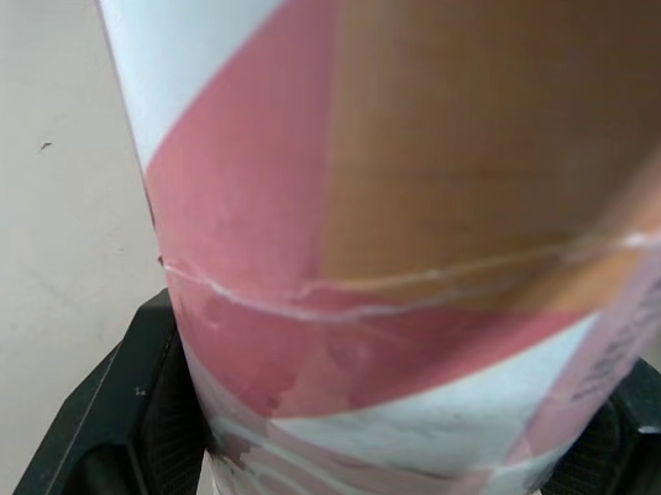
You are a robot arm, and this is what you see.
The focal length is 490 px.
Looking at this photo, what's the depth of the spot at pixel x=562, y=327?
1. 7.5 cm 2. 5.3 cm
2. 5.3 cm
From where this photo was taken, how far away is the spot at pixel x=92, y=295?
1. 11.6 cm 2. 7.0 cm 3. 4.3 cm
1. 11.6 cm
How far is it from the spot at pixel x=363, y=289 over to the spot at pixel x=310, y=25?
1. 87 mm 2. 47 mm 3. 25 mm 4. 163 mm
3. 25 mm
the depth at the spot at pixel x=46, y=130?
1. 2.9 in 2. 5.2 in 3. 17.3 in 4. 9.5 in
2. 5.2 in
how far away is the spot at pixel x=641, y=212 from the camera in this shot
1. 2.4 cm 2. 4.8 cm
2. 4.8 cm
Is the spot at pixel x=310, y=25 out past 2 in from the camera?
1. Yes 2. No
2. No
